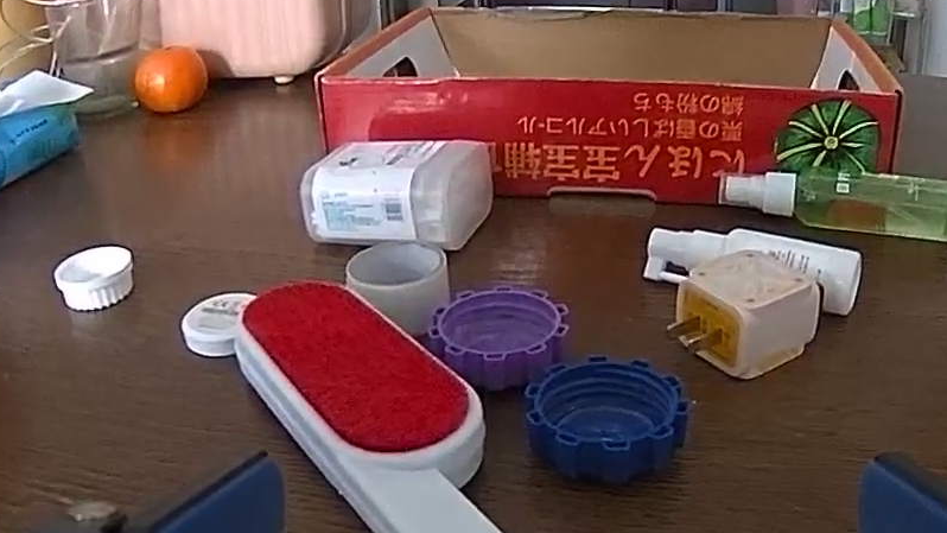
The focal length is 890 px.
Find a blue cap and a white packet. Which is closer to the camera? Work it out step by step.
Blue cap: pixel (604, 418), depth ≈ 29.2 cm
White packet: pixel (395, 194), depth ≈ 41.7 cm
Depths: 29.2 < 41.7
Closer: blue cap
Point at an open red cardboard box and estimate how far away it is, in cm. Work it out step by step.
Position in the image: (608, 118)
Edge pixels: (315, 94), (901, 115)
Apparent span = √((901 − 315)² + (115 − 94)²) = 586 px
True span ≈ 32.6 cm
Distance = focal length × true span / apparent span = 890 × 32.6 / 586 = 49.5 cm
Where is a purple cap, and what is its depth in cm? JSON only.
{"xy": [497, 334], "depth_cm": 33.7}
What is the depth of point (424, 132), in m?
0.487
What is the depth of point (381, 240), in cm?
43.0
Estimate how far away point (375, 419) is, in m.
0.270
